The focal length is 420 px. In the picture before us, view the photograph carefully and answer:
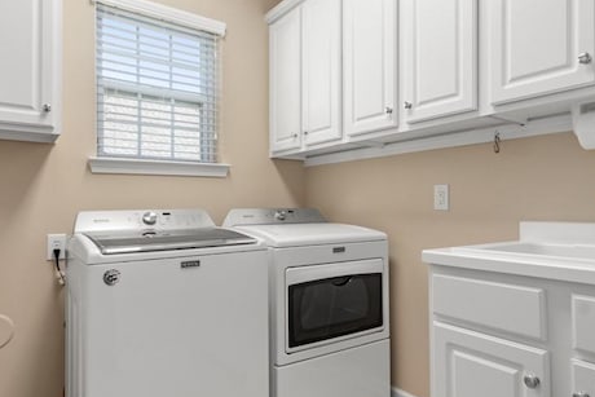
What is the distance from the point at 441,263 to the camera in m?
1.36

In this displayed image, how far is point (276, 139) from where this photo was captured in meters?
2.67

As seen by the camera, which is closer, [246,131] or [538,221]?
[538,221]

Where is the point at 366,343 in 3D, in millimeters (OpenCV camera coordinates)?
(354, 742, 2109)

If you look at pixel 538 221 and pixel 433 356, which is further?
pixel 538 221

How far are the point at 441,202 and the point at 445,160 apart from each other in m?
0.20

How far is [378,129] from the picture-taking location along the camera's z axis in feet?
6.45

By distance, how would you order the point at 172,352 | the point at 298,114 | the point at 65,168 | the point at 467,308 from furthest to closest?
the point at 298,114
the point at 65,168
the point at 172,352
the point at 467,308

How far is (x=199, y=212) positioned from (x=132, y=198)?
0.36 meters

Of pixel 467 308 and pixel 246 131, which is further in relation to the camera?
pixel 246 131

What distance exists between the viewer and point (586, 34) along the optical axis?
1.25 metres

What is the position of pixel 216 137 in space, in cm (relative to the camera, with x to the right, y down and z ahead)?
(-49, -37, 255)

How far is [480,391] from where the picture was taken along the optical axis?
49.0 inches

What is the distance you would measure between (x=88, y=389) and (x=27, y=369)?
2.78 feet

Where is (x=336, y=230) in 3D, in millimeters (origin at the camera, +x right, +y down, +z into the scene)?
(208, 172, 2194)

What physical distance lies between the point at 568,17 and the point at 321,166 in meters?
1.67

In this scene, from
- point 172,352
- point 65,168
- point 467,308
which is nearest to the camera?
point 467,308

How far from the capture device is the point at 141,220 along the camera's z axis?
2.10m

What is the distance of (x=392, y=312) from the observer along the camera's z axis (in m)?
2.28

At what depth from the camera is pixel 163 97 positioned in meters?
2.38

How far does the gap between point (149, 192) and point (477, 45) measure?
1726 mm

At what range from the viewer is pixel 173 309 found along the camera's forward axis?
5.00 feet

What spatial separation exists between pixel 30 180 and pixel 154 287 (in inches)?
38.5
